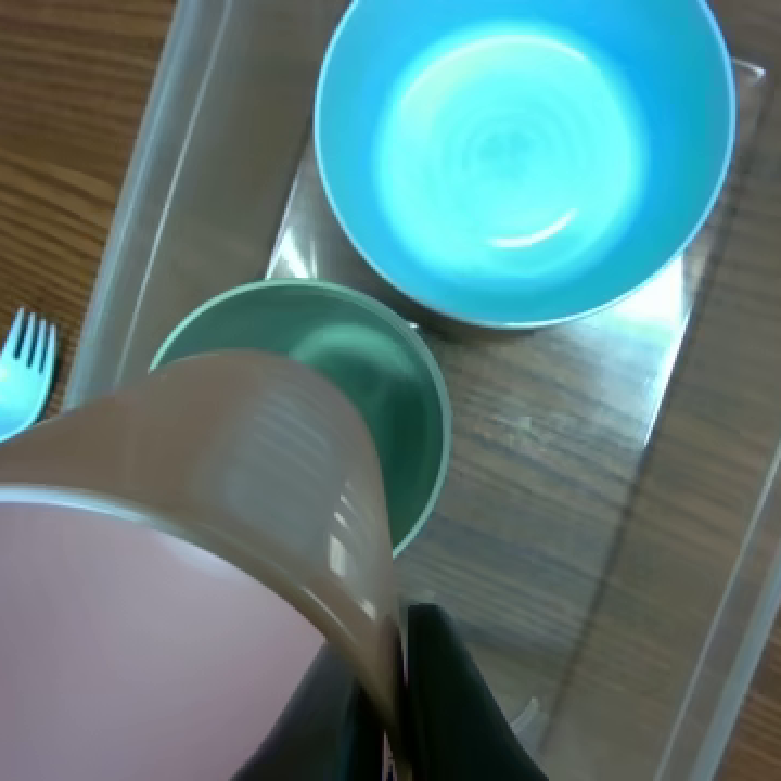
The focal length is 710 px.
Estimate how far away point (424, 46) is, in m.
0.24
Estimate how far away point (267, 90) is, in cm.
27.5
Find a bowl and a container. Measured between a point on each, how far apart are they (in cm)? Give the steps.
Bowl: pixel (526, 120), depth ≈ 24.2 cm
Container: pixel (649, 419), depth ≈ 26.6 cm
Gap across the image ≈ 11.6 cm
Depth gap = 26.6 - 24.2 = 2.4 cm
Total distance = √(gap across the image² + depth gap²) = √(11.6² + 2.4²) = 11.8 cm
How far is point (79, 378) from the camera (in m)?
0.19
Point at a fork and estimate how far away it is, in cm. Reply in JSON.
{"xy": [14, 398], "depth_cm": 28.4}
